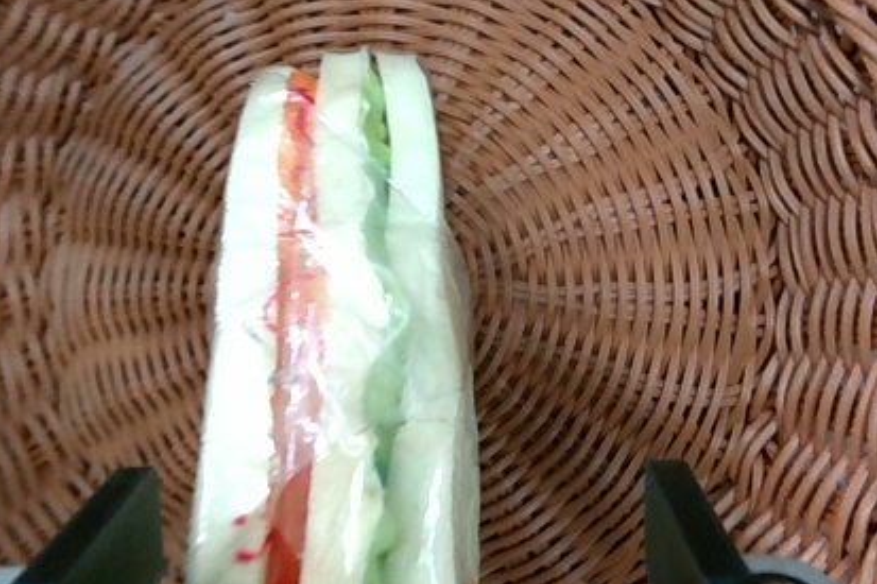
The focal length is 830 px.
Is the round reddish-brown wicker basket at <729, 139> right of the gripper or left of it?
right
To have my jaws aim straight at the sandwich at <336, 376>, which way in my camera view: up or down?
up
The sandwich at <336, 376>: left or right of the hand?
left
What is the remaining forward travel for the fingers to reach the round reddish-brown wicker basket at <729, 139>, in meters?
0.075 m
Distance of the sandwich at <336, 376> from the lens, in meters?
0.151 m
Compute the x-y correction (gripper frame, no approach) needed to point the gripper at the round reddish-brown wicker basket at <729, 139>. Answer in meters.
right by 0.088 m; up by 0.050 m
